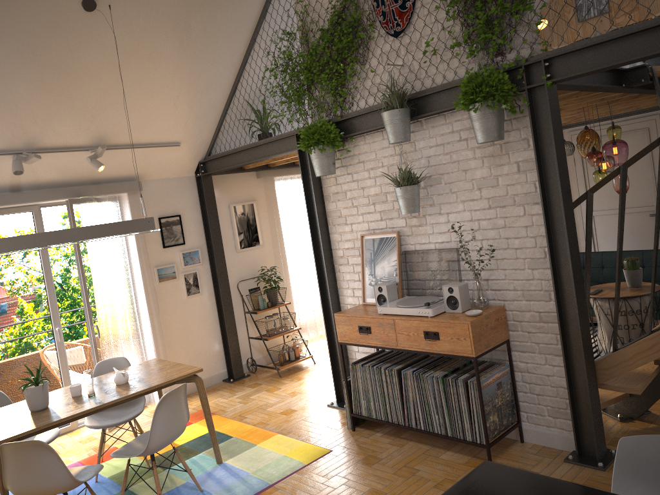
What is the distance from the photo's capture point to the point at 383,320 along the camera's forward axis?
4.16 metres

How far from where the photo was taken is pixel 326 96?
16.1 ft

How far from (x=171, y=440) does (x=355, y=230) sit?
2185 millimetres

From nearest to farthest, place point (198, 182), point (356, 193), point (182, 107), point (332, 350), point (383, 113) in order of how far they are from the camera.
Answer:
point (383, 113) → point (356, 193) → point (332, 350) → point (182, 107) → point (198, 182)

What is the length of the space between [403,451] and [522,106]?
252cm

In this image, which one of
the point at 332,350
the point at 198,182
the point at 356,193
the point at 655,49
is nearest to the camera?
the point at 655,49

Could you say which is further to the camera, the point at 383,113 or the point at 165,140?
the point at 165,140

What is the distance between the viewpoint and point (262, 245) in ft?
23.1

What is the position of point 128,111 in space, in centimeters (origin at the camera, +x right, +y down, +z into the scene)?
(-187, -103, 530)

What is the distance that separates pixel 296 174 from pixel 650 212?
4.70m

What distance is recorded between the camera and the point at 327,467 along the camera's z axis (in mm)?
4022

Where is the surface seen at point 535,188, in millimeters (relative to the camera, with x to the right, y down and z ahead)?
(1319, -222, 3658)

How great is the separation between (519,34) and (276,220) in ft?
13.9

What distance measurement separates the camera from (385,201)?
4592 millimetres

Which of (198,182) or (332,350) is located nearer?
(332,350)

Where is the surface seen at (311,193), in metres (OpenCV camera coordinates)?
(-0.17, -0.27, 5.16)

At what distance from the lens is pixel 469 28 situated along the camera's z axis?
12.6 feet

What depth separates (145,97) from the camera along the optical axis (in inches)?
208

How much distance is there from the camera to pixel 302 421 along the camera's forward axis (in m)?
4.94

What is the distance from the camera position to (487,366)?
3953 millimetres

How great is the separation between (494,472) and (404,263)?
2717 mm

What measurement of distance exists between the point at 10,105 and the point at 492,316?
13.2ft

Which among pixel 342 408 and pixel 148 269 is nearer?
pixel 342 408
